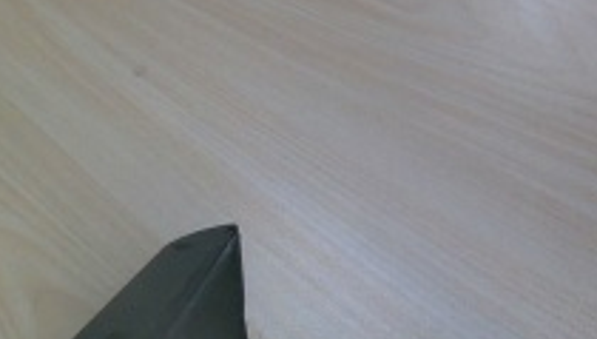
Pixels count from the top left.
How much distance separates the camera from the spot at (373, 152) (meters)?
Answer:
0.198m
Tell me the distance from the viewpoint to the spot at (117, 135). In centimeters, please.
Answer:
24.3cm
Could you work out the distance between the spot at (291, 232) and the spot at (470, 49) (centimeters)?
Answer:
9.1cm
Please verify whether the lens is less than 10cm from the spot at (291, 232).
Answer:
no
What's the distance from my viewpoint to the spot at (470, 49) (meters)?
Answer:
0.214m
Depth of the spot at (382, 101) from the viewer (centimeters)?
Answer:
21.1cm
